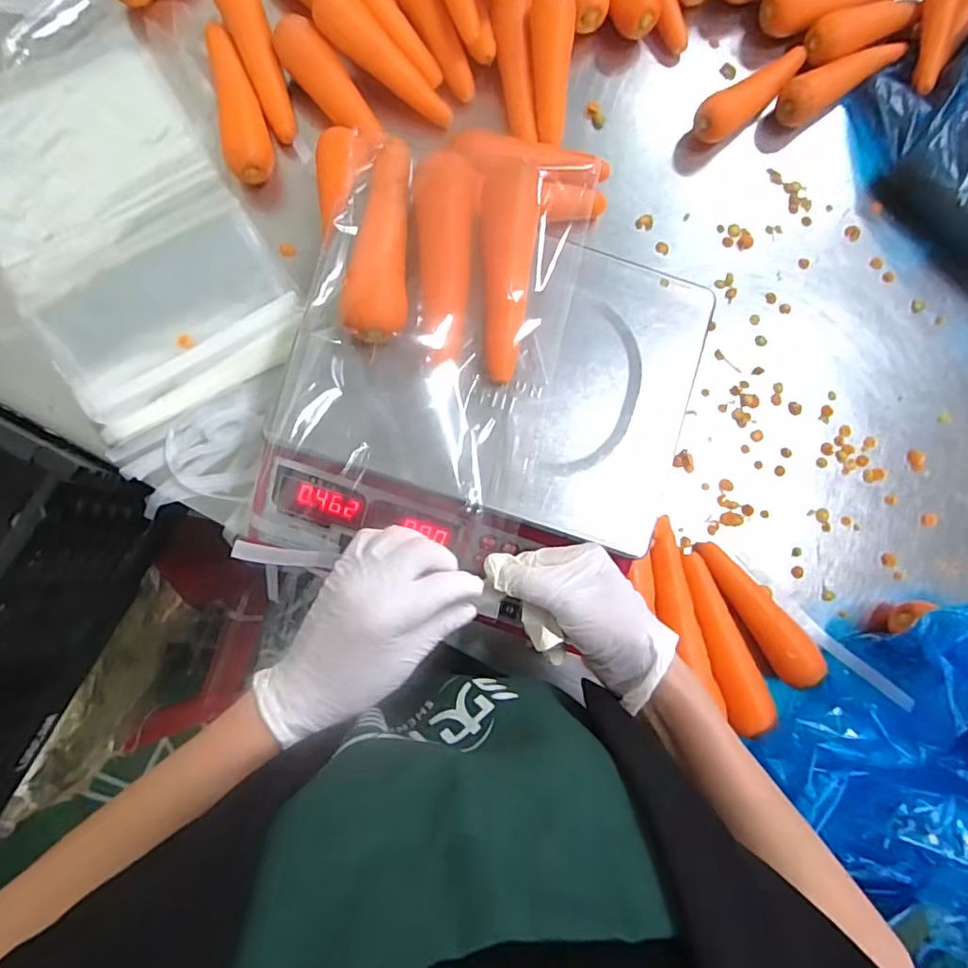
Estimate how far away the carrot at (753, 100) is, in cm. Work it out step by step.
Endpoints: (693, 137), (806, 54)
True span ≈ 14.1 cm
Apparent span = √((806 - 693)² + (137 - 54)²) = 140 px
Focal length ≈ 570 px
Distance from the camera = focal length · true span / apparent span = 570 · 14.1 / 140 = 57.4 cm
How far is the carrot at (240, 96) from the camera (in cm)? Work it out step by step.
Endpoints: (208, 24), (262, 186)
True span ≈ 15.8 cm
Apparent span = √((262 - 208)² + (186 - 24)²) = 171 px
Distance from the camera = focal length · true span / apparent span = 570 · 15.8 / 171 = 52.7 cm
